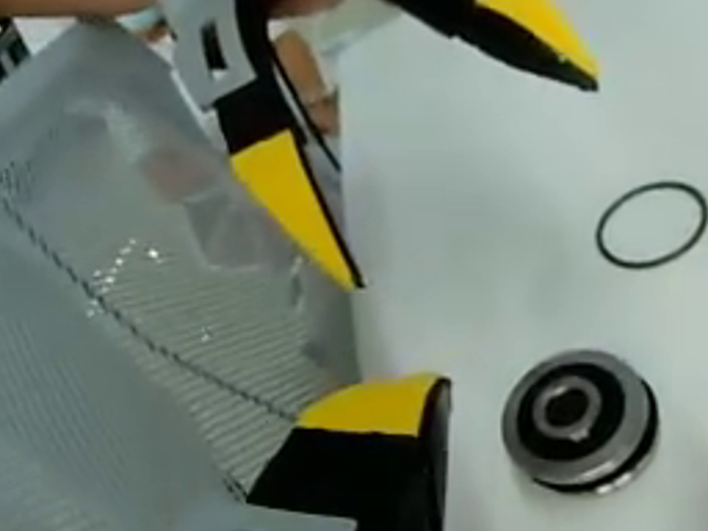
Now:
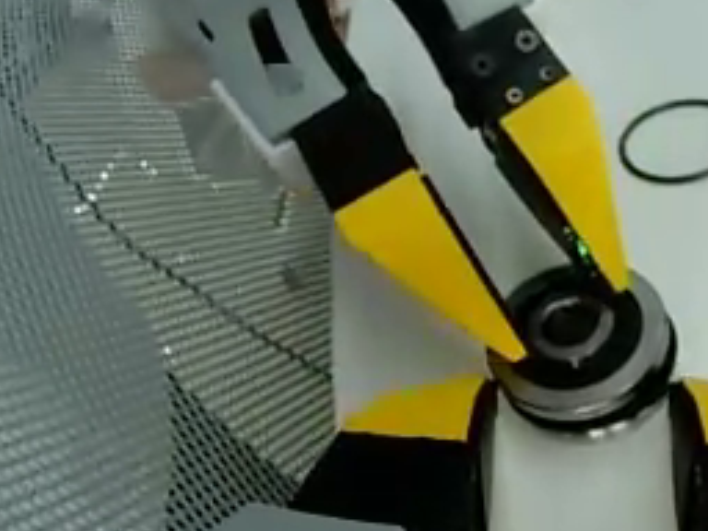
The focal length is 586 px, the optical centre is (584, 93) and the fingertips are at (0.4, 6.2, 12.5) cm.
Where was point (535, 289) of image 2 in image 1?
[535, 378]
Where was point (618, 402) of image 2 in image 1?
[620, 459]
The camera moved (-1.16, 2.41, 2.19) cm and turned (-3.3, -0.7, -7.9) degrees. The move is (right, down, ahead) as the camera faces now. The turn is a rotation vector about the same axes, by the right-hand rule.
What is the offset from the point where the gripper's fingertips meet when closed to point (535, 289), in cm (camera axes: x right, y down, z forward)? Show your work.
Match in image 1: (535, 378)
Lens distortion: too large to triangulate
Depth by eye ≈ 13.5 cm
Right of the camera ≈ -1.2 cm
Down from the camera ≈ 4.7 cm
From the fingertips = (right, down, depth) − fingertips = (-1.2, 4.7, 13.5) − (0.4, 6.2, 12.5) = (-1.6, -1.5, 1.0) cm
Is that point where the fingertips would close? maybe
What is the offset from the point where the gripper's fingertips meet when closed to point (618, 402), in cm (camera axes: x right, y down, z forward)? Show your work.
Match in image 1: (620, 459)
Lens distortion: too large to triangulate
Depth by eye ≈ 11.0 cm
Right of the camera ≈ 0.7 cm
Down from the camera ≈ 6.4 cm
From the fingertips = (right, down, depth) − fingertips = (0.7, 6.4, 11.0) − (0.4, 6.2, 12.5) = (0.3, 0.2, -1.5) cm
Is that point where the fingertips would close? yes
